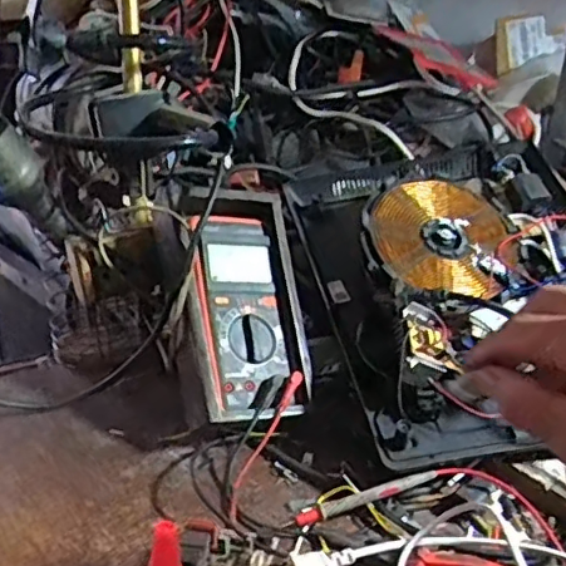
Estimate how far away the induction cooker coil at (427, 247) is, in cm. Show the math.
Edge pixels: (367, 230), (509, 230)
Actual size ≈ 13.6 cm
Apparent size = 509 - 367 = 142 px
Focal length ≈ 700 px
Distance = focal length × actual size / apparent size = 700 × 13.6 / 142 = 67.0 cm
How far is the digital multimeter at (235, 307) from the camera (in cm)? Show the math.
Edge pixels: (223, 189), (251, 420)
Actual size ≈ 20.0 cm
Apparent size = √((251 - 223)² + (420 - 189)²) = 233 px
Distance = focal length × actual size / apparent size = 700 × 20.0 / 233 = 60.1 cm
